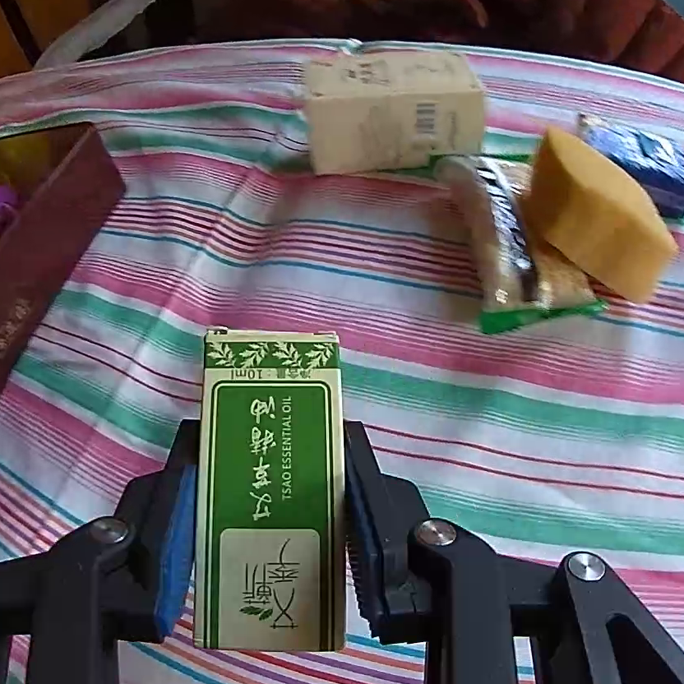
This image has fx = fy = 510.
1. What would you say the width of the green essential-oil carton is (cm)?
Somewhere near 3.0 centimeters.
2. I'd like to know the distance between the green essential-oil carton at (272, 482) and the striped cloth at (600, 467). Give it in cm.
Roughly 13.6 centimeters in a straight line.
3. The green essential-oil carton and the striped cloth: which is further from the camera?
It would be the striped cloth.
